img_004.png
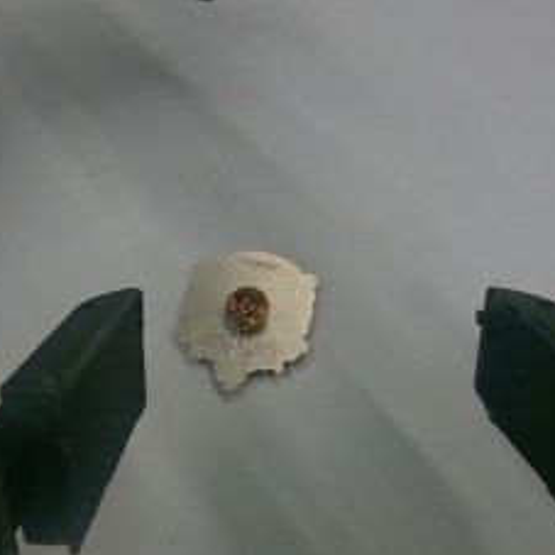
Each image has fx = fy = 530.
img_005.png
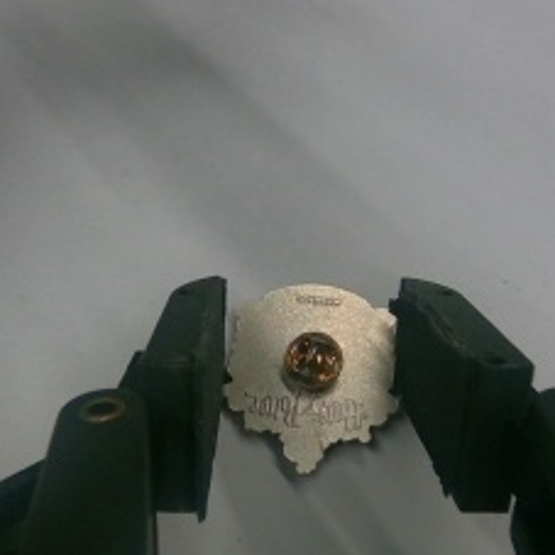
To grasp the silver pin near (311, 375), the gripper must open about 2.8cm.
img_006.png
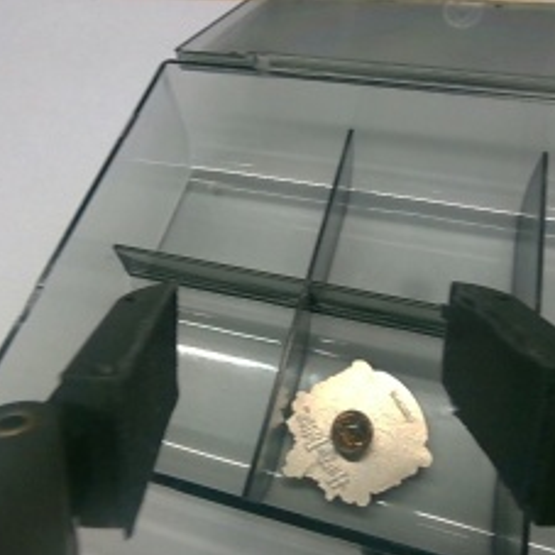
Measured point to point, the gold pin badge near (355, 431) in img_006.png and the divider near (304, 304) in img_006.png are 3.7cm apart.
